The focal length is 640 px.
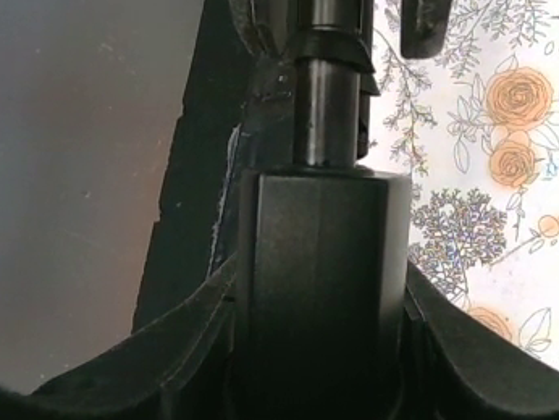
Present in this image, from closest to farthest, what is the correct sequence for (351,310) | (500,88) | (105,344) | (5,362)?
(351,310)
(500,88)
(105,344)
(5,362)

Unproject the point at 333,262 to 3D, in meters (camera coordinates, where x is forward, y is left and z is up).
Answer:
(0.079, -0.007, -0.006)

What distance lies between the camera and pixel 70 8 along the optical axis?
568 millimetres

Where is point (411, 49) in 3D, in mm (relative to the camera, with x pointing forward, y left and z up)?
(91, -19, 24)

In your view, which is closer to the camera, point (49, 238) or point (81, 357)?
point (81, 357)

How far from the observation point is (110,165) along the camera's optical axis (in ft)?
1.661

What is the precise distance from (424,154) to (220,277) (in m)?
0.286

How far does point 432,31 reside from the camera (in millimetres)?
84

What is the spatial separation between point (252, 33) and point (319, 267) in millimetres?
36

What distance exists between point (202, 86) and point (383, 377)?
425 millimetres

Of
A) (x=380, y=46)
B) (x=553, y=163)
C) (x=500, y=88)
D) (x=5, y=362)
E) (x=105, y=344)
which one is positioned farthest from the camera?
(x=5, y=362)

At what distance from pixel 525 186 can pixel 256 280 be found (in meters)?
0.314

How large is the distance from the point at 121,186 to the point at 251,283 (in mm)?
431

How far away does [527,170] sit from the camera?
1.178 feet

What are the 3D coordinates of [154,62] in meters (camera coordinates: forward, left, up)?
(0.508, 0.099, 0.118)

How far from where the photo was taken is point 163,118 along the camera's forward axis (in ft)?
1.613

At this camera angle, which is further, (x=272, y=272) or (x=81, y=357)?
(x=81, y=357)

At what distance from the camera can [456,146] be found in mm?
381

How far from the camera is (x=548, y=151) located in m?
0.356

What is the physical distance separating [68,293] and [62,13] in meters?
0.251

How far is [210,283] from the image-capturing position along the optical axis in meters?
0.123

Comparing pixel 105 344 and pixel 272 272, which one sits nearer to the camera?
pixel 272 272

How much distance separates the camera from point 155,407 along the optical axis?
68 millimetres
